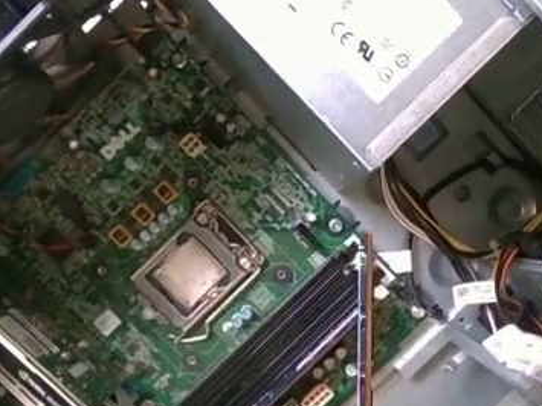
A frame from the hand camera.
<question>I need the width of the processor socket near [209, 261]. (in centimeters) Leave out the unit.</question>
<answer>6.6</answer>
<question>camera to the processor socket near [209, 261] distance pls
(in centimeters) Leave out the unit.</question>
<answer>35.4</answer>
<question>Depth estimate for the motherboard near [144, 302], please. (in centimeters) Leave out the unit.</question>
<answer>35.7</answer>
